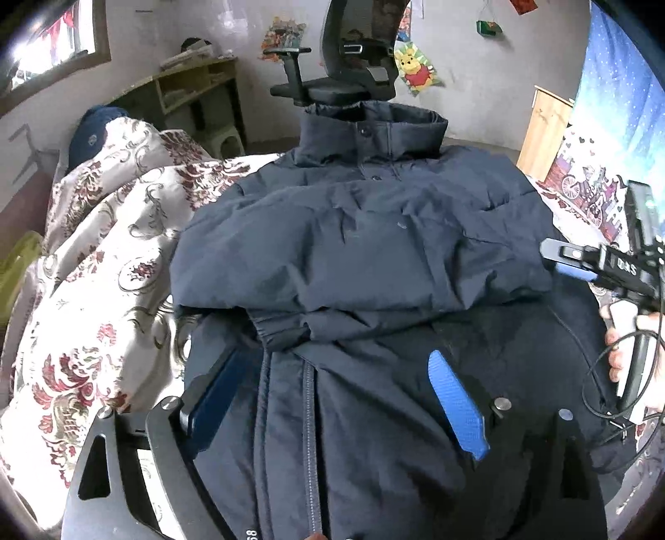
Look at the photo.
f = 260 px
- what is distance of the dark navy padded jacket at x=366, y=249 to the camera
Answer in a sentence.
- The distance from the camera to the dark navy padded jacket at x=366, y=249 is 8.2 inches.
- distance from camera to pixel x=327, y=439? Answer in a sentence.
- Judging by eye, pixel x=327, y=439 is 5.6 inches from the camera.
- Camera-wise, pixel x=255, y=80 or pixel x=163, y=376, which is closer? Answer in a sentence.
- Of pixel x=255, y=80 and pixel x=163, y=376, the shallower in depth is pixel x=163, y=376.
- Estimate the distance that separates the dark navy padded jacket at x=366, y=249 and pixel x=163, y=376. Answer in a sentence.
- A straight line from the dark navy padded jacket at x=366, y=249 to pixel x=163, y=376 would be 9.5 inches long.
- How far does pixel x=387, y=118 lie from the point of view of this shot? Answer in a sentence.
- The camera is separated from pixel x=387, y=118 by 14.8 inches.
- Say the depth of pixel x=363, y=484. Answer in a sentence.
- From the viewpoint of this photo, pixel x=363, y=484 is 4.7 inches away.
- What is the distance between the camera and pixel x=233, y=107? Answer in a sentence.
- Pixel x=233, y=107 has a depth from the camera of 55.0 inches.
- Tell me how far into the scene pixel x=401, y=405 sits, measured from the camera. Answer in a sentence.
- The distance between the lens and pixel x=401, y=405 is 6.4 inches.
